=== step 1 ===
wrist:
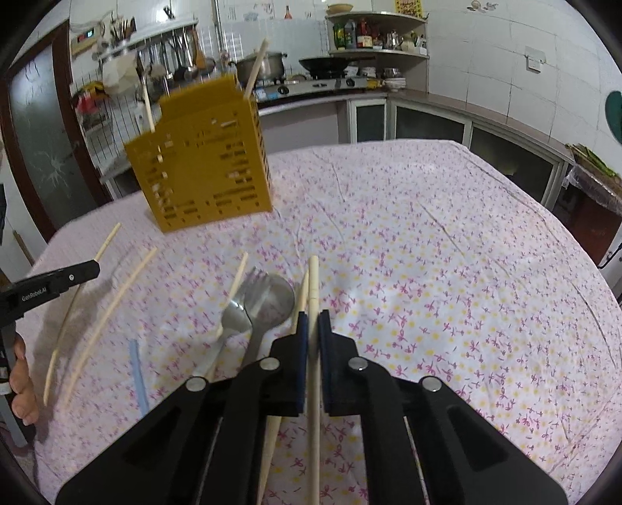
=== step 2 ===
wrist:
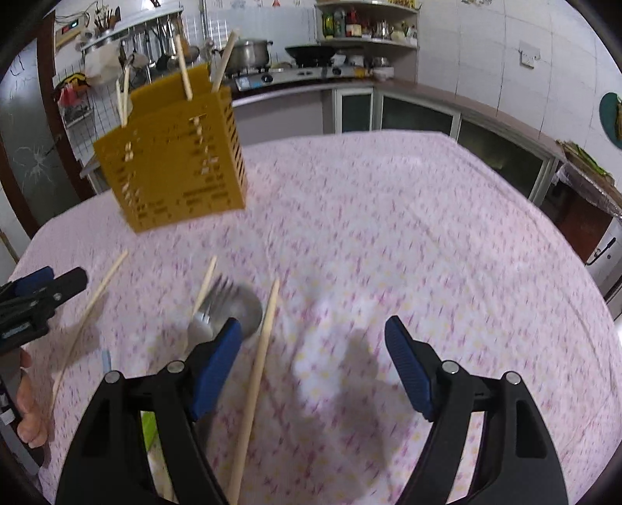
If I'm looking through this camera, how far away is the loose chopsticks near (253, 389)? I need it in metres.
0.121 m

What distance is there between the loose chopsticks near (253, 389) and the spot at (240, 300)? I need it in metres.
0.059 m

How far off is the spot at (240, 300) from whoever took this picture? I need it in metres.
0.153 m

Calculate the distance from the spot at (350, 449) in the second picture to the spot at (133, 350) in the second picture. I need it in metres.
0.166 m

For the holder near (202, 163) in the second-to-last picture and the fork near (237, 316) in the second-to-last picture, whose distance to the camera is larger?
the holder

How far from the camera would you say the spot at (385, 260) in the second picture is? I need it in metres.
0.182 m

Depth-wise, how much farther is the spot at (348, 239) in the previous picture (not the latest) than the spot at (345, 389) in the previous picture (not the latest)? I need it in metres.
0.149 m

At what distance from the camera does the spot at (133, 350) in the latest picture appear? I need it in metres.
0.135 m

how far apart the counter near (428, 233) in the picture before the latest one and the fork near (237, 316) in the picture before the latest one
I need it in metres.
0.183 m

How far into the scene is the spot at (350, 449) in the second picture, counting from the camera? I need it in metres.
0.095 m

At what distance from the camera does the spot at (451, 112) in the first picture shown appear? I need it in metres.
0.875 m

